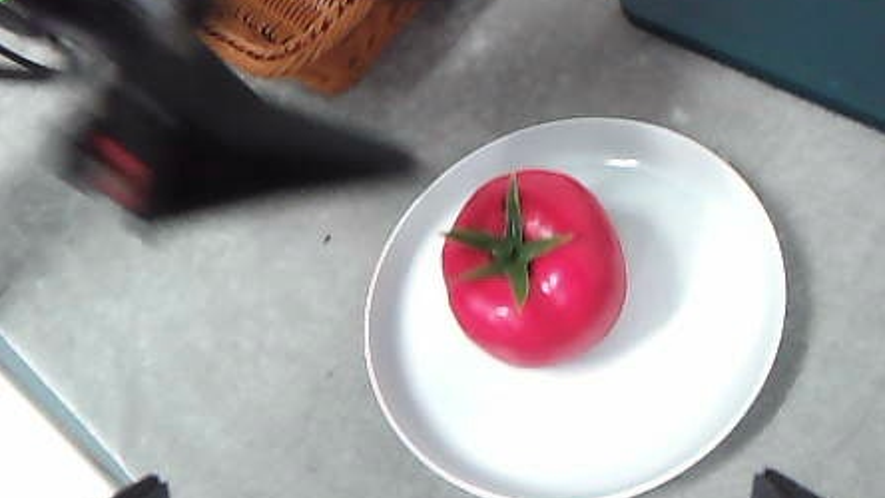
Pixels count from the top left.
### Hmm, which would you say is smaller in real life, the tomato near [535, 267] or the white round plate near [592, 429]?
the tomato

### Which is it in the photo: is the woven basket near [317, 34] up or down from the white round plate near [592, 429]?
up

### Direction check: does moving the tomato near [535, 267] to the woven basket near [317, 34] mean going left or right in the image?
left

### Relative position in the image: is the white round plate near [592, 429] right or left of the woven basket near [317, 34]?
right

